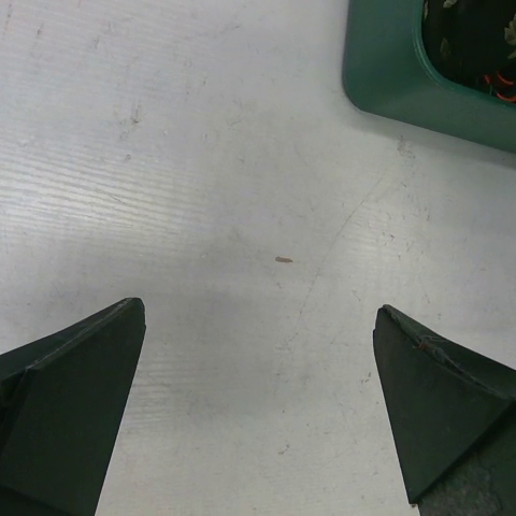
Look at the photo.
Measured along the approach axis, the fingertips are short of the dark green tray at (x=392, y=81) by 6 in.
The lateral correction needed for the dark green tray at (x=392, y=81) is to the right.
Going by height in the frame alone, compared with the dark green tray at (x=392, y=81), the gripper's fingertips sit lower.
